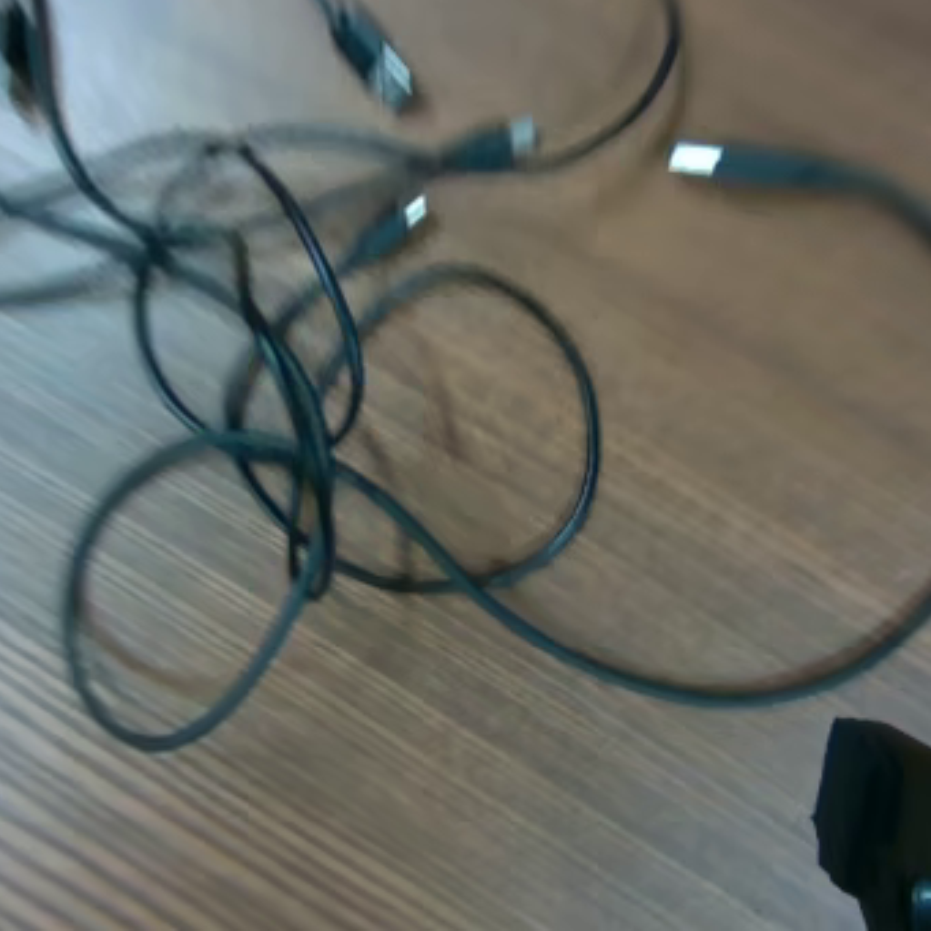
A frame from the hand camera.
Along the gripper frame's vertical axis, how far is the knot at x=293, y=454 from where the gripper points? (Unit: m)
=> 0.042 m down
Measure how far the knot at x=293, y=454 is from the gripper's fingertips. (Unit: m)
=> About 0.172 m
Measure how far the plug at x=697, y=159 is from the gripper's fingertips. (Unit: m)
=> About 0.217 m
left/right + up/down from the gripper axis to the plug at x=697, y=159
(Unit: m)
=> 0.081 m right, 0.038 m up
